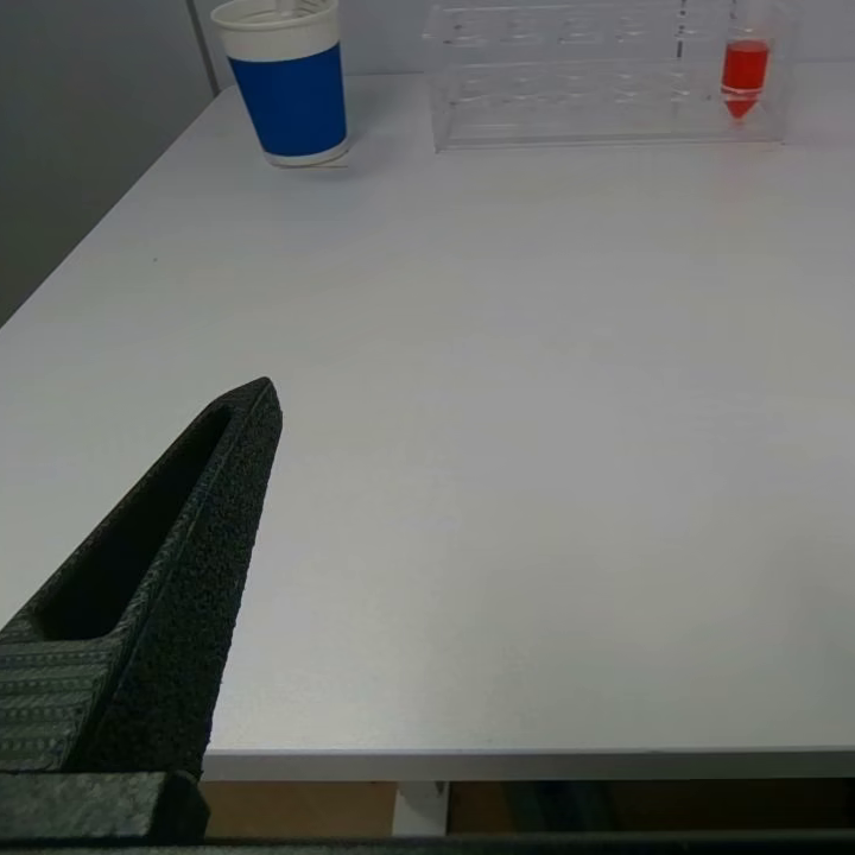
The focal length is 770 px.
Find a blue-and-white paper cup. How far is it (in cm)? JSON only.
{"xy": [292, 122], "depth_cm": 49.7}
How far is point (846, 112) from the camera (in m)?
0.54
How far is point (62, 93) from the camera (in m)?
0.77
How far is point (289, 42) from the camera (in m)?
0.46
